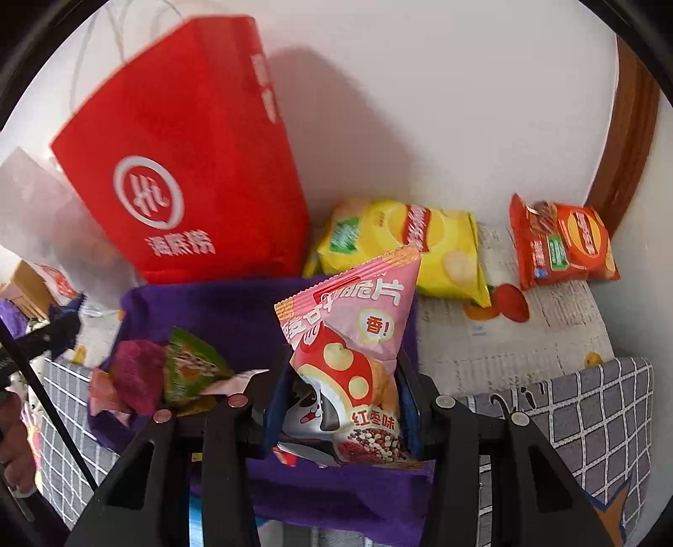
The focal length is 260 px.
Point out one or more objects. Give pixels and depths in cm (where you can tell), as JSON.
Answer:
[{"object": "yellow chips bag", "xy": [404, 239]}, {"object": "grey checked cloth", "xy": [597, 412]}, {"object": "green packet", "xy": [189, 366], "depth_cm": 18.8}, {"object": "pink crisp packet", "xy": [353, 345], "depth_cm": 8.6}, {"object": "red-orange chips bag", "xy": [564, 248]}]

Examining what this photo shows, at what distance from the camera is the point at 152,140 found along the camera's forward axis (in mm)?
131

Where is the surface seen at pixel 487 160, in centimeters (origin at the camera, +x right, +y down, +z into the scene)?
(17.8, -15.2, 25.3)

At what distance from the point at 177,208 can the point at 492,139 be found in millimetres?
340

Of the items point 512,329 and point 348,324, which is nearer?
point 348,324

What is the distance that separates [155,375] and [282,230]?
0.599 ft

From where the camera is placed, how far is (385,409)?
0.079m

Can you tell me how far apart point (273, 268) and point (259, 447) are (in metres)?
0.194

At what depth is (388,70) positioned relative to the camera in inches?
7.34

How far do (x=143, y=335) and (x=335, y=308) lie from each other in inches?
11.70

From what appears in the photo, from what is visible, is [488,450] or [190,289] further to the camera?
[190,289]

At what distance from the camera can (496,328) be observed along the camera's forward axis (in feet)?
0.742

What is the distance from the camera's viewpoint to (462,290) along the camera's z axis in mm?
233

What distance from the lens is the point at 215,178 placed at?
0.535ft

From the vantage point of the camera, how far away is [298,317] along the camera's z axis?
0.118 metres

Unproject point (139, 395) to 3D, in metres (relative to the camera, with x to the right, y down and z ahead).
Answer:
(-0.180, 0.098, 0.162)

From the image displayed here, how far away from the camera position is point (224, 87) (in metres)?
0.115
